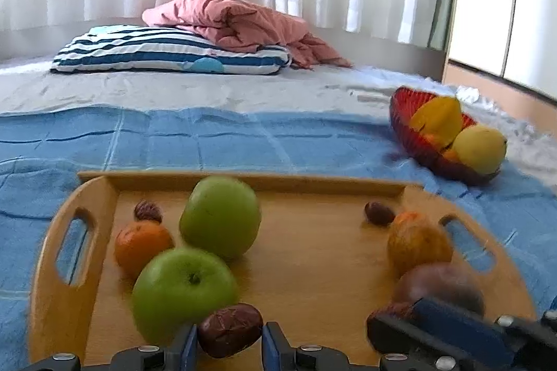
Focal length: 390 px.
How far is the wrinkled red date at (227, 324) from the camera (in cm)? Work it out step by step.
Actual size ≈ 1.9 cm
Endpoints: (220, 309), (241, 351)
Size in pixels = √((241 − 220)² + (351 − 309)²) = 47 px
Depth = focal length × actual size ÷ size in pixels = 390 × 1.9 ÷ 47 = 15.8 cm
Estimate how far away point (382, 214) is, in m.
0.344
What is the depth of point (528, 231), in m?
0.386
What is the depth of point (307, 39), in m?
1.367
